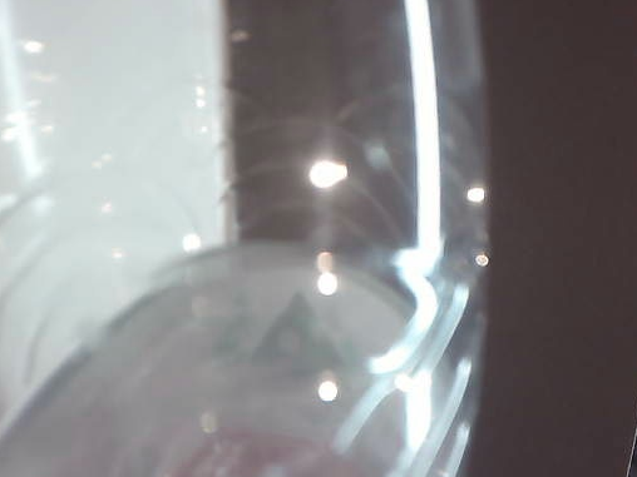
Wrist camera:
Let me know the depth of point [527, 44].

0.376 meters

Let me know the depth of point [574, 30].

0.370 meters

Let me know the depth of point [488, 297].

0.394 meters

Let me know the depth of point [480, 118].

0.390 meters

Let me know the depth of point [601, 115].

0.371 meters

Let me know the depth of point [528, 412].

0.398 meters

